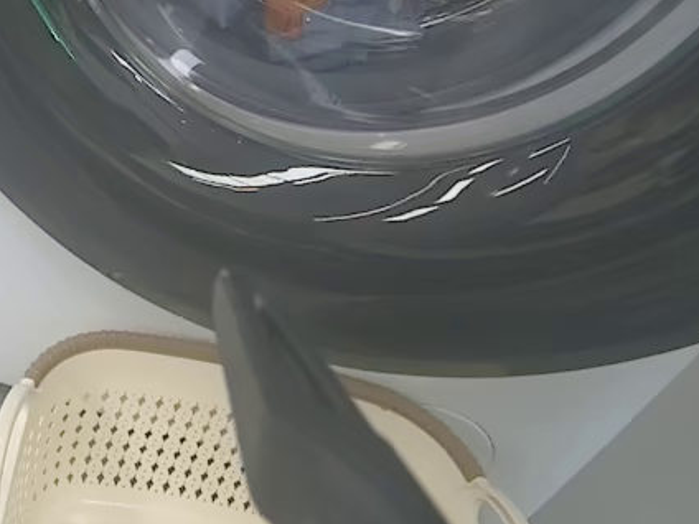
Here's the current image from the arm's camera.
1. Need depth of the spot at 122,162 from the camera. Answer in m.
0.399 m.
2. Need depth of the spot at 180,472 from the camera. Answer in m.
0.571 m.
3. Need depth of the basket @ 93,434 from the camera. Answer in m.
0.530 m.
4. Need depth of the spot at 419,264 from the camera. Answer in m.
0.433 m.
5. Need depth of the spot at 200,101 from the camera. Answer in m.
0.420 m.
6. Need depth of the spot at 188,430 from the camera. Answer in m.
0.551 m.
